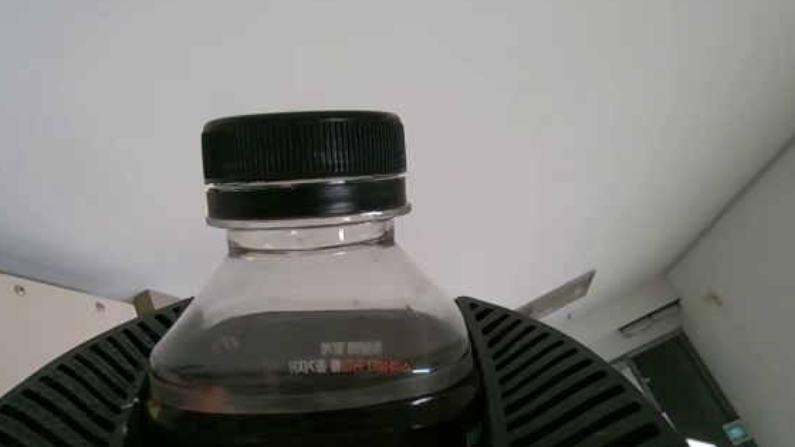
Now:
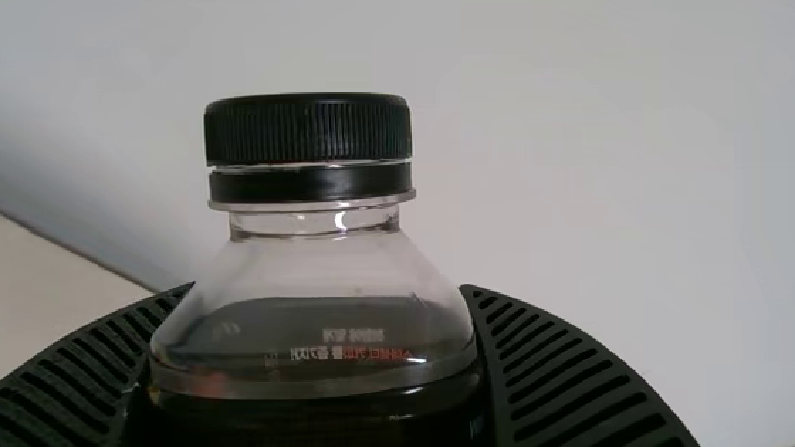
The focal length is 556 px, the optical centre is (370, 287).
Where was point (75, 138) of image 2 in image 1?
out of view
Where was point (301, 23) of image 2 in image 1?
out of view
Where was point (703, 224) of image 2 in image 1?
[387, 7]
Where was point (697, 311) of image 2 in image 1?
[421, 116]
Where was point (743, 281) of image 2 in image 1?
[452, 75]
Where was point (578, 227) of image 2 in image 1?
[253, 25]
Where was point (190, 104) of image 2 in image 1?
out of view
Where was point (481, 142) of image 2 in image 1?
out of view
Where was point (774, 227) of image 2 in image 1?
[459, 5]
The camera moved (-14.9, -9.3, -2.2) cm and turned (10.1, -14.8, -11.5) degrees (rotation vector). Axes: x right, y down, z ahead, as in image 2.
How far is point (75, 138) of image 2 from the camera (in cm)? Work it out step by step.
Match in image 1: out of view, so can't triangulate
Depth ≈ 45.0 cm
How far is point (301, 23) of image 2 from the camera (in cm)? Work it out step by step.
Match in image 1: out of view, so can't triangulate
Depth ≈ 38.3 cm
